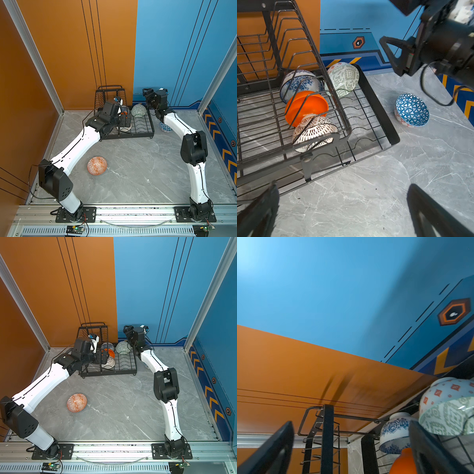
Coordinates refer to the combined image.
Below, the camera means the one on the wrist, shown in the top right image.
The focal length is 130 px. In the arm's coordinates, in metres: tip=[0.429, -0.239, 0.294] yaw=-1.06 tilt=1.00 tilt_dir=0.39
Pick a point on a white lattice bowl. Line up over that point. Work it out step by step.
White lattice bowl: pixel (314, 131)
Spot straight below the gripper: (321, 197)
Error right in the picture ≈ -0.031 m
Error up in the picture ≈ 0.111 m
Picture right, in the arm's axes = (cos(yaw), sin(yaw)) = (cos(-1.06), sin(-1.06)) = (0.489, -0.872)
Picture up, in the arm's axes = (-sin(yaw), cos(yaw)) = (0.872, 0.489)
Move = error right * picture right + error up * picture up = -0.031 * (0.489, -0.872) + 0.111 * (0.872, 0.489) = (0.082, 0.081) m
New position = tip + move = (0.429, -0.239) + (0.082, 0.081) = (0.511, -0.158) m
Distance to move = sqrt(0.082^2 + 0.081^2) = 0.115 m
Already lined up (within 0.02 m)? 0.115 >= 0.02, so no
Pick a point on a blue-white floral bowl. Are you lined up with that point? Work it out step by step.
Blue-white floral bowl: pixel (300, 83)
Spot straight below the gripper: (321, 197)
Error right in the picture ≈ -0.075 m
Error up in the picture ≈ 0.226 m
Picture right, in the arm's axes = (cos(yaw), sin(yaw)) = (cos(-1.06), sin(-1.06)) = (0.489, -0.872)
Picture up, in the arm's axes = (-sin(yaw), cos(yaw)) = (0.872, 0.489)
Move = error right * picture right + error up * picture up = -0.075 * (0.489, -0.872) + 0.226 * (0.872, 0.489) = (0.160, 0.176) m
New position = tip + move = (0.429, -0.239) + (0.160, 0.176) = (0.589, -0.063) m
Distance to move = sqrt(0.160^2 + 0.176^2) = 0.238 m
Lined up (within 0.02 m)? 0.238 >= 0.02, so no
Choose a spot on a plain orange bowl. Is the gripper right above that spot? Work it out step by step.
Plain orange bowl: pixel (306, 108)
Spot straight below the gripper: (321, 197)
Error right in the picture ≈ -0.058 m
Error up in the picture ≈ 0.184 m
Picture right, in the arm's axes = (cos(yaw), sin(yaw)) = (cos(-1.06), sin(-1.06)) = (0.489, -0.872)
Picture up, in the arm's axes = (-sin(yaw), cos(yaw)) = (0.872, 0.489)
Move = error right * picture right + error up * picture up = -0.058 * (0.489, -0.872) + 0.184 * (0.872, 0.489) = (0.132, 0.141) m
New position = tip + move = (0.429, -0.239) + (0.132, 0.141) = (0.561, -0.098) m
Distance to move = sqrt(0.132^2 + 0.141^2) = 0.193 m
Lined up (within 0.02 m)? 0.193 >= 0.02, so no
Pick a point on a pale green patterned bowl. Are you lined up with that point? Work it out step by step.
Pale green patterned bowl: pixel (344, 79)
Spot straight below the gripper: (321, 197)
Error right in the picture ≈ 0.041 m
Error up in the picture ≈ 0.292 m
Picture right, in the arm's axes = (cos(yaw), sin(yaw)) = (cos(-1.06), sin(-1.06)) = (0.489, -0.872)
Picture up, in the arm's axes = (-sin(yaw), cos(yaw)) = (0.872, 0.489)
Move = error right * picture right + error up * picture up = 0.041 * (0.489, -0.872) + 0.292 * (0.872, 0.489) = (0.275, 0.107) m
New position = tip + move = (0.429, -0.239) + (0.275, 0.107) = (0.704, -0.132) m
Distance to move = sqrt(0.275^2 + 0.107^2) = 0.295 m
Lined up (within 0.02 m)? 0.295 >= 0.02, so no
